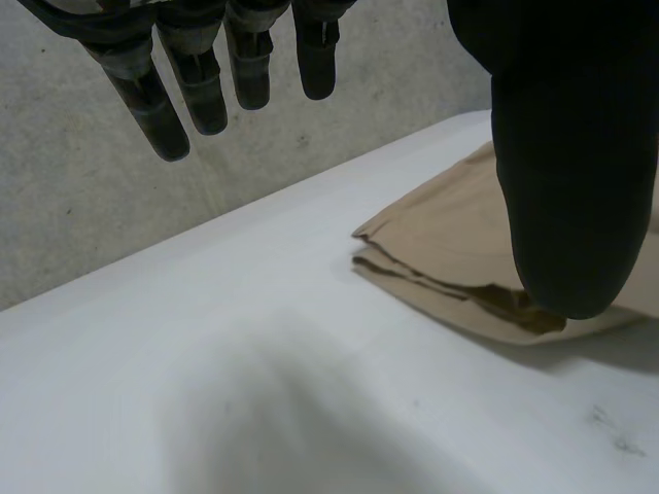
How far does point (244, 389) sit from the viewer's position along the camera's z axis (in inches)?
11.84

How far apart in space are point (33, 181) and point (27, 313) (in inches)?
7.60

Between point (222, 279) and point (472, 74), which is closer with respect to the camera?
point (222, 279)

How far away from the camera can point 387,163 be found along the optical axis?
748 millimetres

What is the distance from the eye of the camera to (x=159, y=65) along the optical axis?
64.3cm

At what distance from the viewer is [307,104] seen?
0.790m

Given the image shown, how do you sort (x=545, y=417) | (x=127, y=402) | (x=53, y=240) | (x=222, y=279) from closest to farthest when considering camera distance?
(x=545, y=417) < (x=127, y=402) < (x=222, y=279) < (x=53, y=240)

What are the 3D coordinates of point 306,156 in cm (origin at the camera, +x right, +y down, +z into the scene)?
(-4.9, -18.8, 81.1)

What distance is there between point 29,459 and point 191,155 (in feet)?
1.685

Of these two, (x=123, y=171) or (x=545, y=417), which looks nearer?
(x=545, y=417)

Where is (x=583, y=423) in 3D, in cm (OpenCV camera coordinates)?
(14.0, 9.6, 22.1)

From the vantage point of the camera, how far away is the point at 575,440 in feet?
0.700

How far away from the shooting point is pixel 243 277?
1.546 feet

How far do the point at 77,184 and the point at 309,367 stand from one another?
0.526 meters

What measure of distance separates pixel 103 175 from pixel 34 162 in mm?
90

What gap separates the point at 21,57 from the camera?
0.558 m

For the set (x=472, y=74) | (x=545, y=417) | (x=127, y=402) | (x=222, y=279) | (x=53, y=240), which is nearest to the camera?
(x=545, y=417)

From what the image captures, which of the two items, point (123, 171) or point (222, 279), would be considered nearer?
point (222, 279)

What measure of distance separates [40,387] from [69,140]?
392 millimetres

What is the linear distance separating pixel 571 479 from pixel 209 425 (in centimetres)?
21.8

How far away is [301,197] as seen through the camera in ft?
2.303

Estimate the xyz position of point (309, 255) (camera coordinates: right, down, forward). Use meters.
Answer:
(-0.025, 0.006, 0.471)

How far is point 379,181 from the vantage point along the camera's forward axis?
0.650 m
